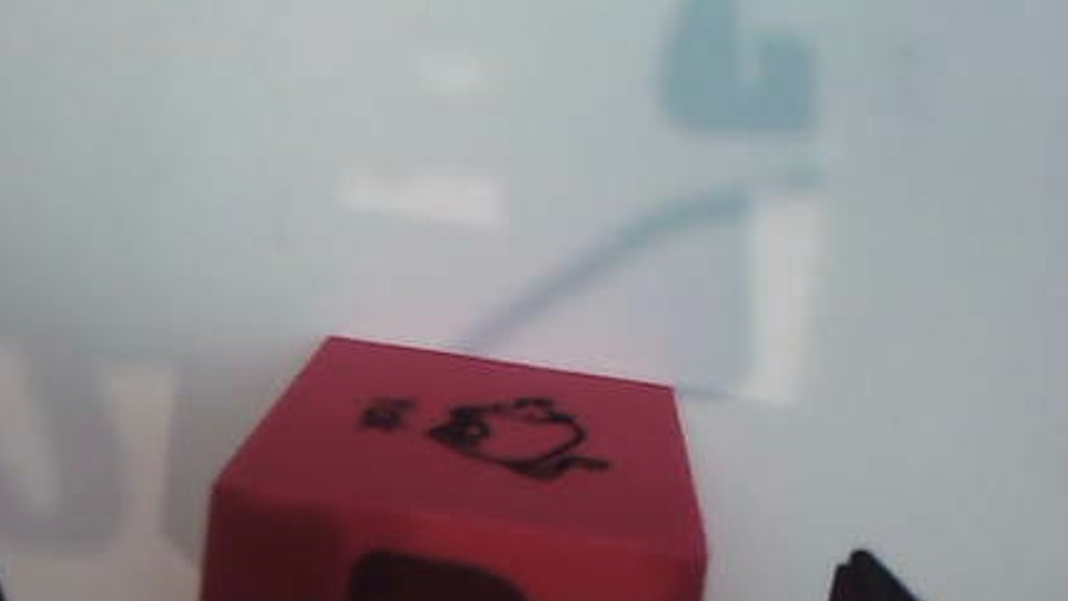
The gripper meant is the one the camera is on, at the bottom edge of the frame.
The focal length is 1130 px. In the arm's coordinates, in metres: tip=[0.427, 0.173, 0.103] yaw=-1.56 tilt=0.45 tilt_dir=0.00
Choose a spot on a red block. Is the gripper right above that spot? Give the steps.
Red block: at (448, 557)
Going straight down, the gripper lands at: (429, 536)
Gap right in the image ≈ 0.002 m
Gap up in the image ≈ -0.002 m
Image right, in the arm's axes = (cos(yaw), sin(yaw)) = (cos(-1.56), sin(-1.56)) = (0.011, -1.000)
Image up, in the arm's axes = (-sin(yaw), cos(yaw)) = (1.000, 0.011)
Move = gap right × image right + gap up × image up = 0.002 × (0.011, -1.000) + (-0.002) × (1.000, 0.011) = (-0.002, -0.002) m
Goal = tip + move = (0.427, 0.173) + (-0.002, -0.002) = (0.425, 0.171) m
Distance to move = √((-0.002)² + (-0.002)²) = 0.003 m
Lined up (within 0.02 m)? 0.003 < 0.02, so yes
